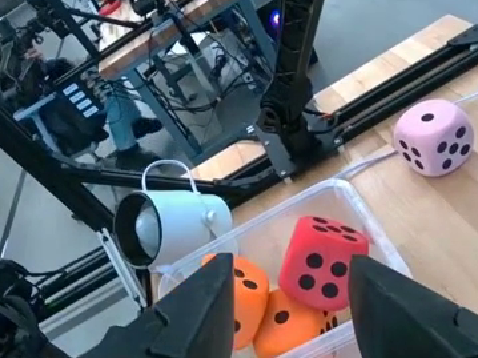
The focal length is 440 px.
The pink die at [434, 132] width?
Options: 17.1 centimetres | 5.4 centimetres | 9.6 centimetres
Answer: 9.6 centimetres
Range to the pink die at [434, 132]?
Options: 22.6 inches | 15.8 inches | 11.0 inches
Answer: 22.6 inches
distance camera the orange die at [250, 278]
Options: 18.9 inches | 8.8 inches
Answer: 18.9 inches
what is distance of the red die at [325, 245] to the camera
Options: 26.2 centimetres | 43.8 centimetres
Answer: 43.8 centimetres
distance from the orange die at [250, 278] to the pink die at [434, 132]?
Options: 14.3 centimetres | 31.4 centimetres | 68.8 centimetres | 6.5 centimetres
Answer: 31.4 centimetres
